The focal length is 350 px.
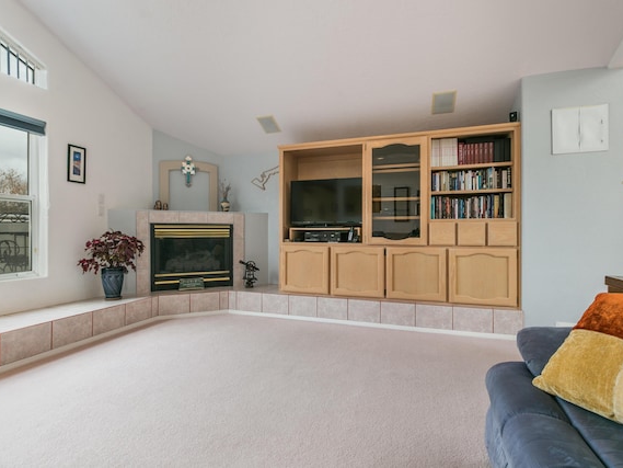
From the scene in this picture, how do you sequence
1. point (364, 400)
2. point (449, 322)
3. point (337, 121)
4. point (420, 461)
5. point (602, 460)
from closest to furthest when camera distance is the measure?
point (602, 460)
point (420, 461)
point (364, 400)
point (449, 322)
point (337, 121)

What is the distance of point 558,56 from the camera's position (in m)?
2.80

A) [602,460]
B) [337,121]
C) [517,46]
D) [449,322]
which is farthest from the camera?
[337,121]

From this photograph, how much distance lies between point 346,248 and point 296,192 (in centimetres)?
92

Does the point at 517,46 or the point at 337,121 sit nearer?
the point at 517,46

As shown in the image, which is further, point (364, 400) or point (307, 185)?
point (307, 185)

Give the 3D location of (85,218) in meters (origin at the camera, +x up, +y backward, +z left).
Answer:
(0.16, -3.53, 2.34)

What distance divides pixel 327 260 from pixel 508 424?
2810 millimetres

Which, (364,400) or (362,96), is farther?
(362,96)

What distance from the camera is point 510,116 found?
3.29 meters

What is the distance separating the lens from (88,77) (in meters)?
3.53

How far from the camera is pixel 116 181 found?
3898 mm

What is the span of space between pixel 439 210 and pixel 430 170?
0.42 m

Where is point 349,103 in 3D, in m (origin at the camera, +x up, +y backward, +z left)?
(1.35, -3.60, -0.39)

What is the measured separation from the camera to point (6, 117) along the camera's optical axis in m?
2.81

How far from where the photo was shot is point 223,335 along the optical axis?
3.13m

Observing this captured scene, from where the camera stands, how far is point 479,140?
11.3ft

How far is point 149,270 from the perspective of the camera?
3.92 meters

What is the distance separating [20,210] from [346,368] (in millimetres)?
3143

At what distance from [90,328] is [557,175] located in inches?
167

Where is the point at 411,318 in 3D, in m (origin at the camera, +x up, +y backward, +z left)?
(-0.82, -3.39, -0.97)

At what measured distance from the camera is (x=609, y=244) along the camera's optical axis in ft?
9.52

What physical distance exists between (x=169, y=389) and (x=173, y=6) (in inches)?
109
